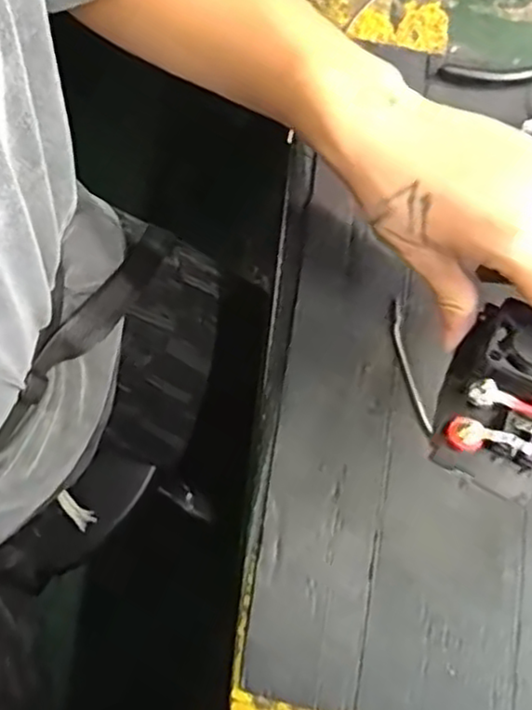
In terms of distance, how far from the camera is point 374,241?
1.449 ft

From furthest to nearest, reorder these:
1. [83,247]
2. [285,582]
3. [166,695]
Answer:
1. [166,695]
2. [83,247]
3. [285,582]

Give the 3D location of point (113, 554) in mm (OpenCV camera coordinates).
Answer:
(-218, 279, 984)

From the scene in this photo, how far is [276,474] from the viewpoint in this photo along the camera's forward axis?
1.380 ft

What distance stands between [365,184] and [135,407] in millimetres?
305

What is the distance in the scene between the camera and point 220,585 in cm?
100.1

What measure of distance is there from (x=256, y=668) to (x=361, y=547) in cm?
8.8

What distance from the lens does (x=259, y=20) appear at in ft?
1.08

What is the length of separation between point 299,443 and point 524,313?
0.14 metres

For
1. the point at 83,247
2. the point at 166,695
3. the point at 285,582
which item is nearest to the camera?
the point at 285,582

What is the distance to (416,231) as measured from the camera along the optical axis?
0.33 metres

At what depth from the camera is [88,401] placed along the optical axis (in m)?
0.48

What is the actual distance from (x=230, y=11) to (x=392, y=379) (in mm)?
232

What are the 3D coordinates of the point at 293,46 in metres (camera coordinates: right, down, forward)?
(0.013, -0.149, 0.327)

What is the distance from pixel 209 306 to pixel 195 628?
0.55 metres

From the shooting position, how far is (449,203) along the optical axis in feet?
1.05

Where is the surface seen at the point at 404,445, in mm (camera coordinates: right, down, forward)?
(79, 52, 429)

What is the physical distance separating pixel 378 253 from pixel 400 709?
0.26 meters

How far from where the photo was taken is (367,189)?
1.104ft

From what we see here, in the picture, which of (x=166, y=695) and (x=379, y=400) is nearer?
(x=379, y=400)

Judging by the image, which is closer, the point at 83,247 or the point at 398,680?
the point at 398,680

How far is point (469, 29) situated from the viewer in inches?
18.81

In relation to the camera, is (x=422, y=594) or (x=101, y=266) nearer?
(x=422, y=594)
